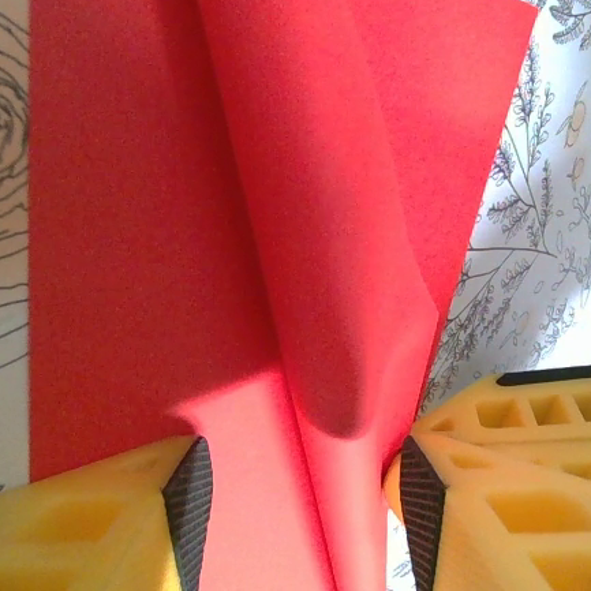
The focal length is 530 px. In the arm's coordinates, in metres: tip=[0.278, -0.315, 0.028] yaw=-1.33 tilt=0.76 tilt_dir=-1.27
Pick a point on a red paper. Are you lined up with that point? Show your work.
Red paper: at (126, 209)
Spot straight below the gripper: (258, 424)
Offset right in the image ≈ -0.020 m
Offset up in the image ≈ 0.048 m
Image right, in the arm's axes = (cos(yaw), sin(yaw)) = (cos(-1.33), sin(-1.33)) = (0.238, -0.971)
Image up, in the arm's axes = (-sin(yaw), cos(yaw)) = (0.971, 0.238)
Move = offset right × image right + offset up × image up = -0.020 × (0.238, -0.971) + 0.048 × (0.971, 0.238) = (0.042, 0.031) m
Goal = tip + move = (0.278, -0.315) + (0.042, 0.031) = (0.320, -0.284) m
Length of the move = √(0.042² + 0.031²) = 0.052 m
Lined up (within 0.02 m)? 0.052 ≥ 0.02, so no
